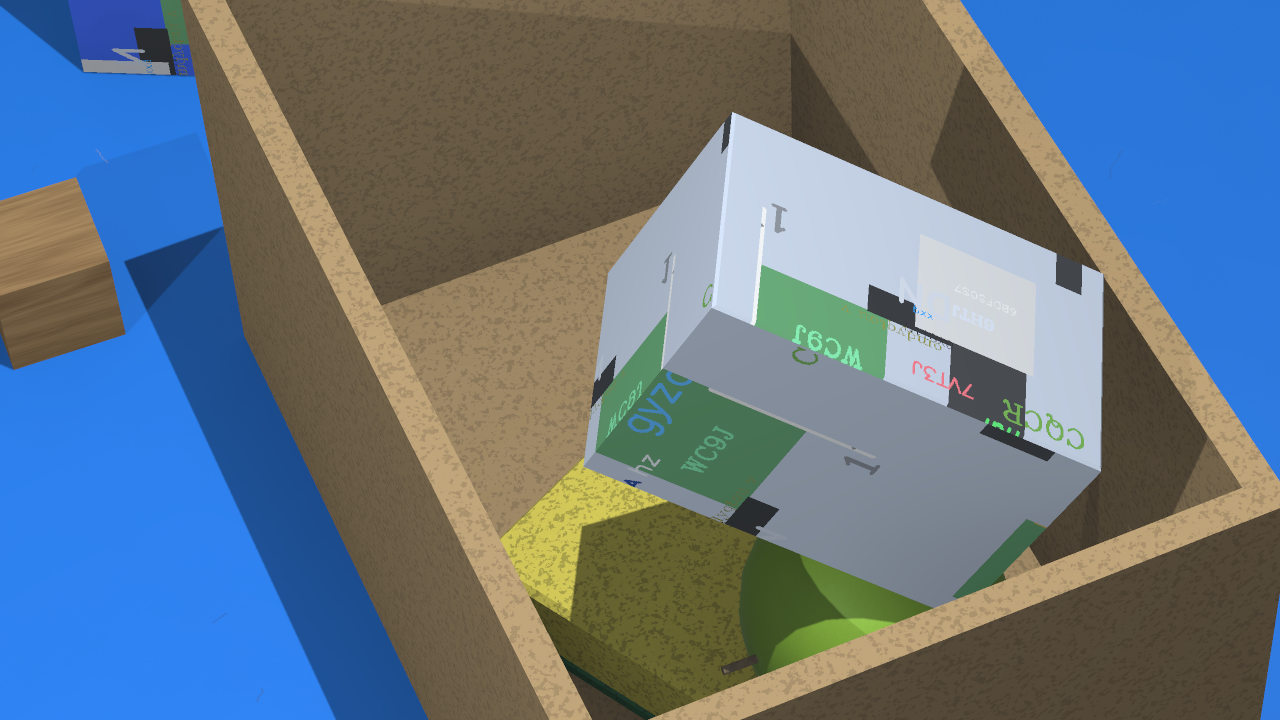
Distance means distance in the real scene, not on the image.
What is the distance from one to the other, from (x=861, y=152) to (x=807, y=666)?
0.284 meters

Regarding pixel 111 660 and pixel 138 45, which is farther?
pixel 138 45

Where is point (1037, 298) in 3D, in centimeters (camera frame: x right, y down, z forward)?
(10.4, -1.6, 105.8)

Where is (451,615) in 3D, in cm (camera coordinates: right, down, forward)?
(-5.1, 7.0, 110.1)

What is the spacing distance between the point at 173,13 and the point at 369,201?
12.8 centimetres

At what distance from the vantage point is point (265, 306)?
1.235 metres

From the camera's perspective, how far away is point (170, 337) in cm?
130.6

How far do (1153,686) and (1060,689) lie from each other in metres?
0.034

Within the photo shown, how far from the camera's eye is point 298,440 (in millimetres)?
1270

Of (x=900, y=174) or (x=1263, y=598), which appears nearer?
(x=1263, y=598)

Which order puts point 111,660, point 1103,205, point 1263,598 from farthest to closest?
point 1103,205
point 111,660
point 1263,598

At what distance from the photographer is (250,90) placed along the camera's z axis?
1.142m

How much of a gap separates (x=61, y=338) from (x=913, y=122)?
11.45 inches

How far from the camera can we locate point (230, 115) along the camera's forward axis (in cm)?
116.5

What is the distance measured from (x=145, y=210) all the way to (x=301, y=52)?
157 millimetres

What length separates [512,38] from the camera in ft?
4.055

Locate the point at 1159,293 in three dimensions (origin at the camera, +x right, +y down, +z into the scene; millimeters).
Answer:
(167, -21, 1301)

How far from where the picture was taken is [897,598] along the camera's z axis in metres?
1.085

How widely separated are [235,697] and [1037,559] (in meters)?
0.248

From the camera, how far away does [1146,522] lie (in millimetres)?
1127

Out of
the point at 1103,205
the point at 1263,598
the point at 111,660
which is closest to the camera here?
the point at 1263,598

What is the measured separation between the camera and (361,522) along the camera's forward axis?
120.2cm
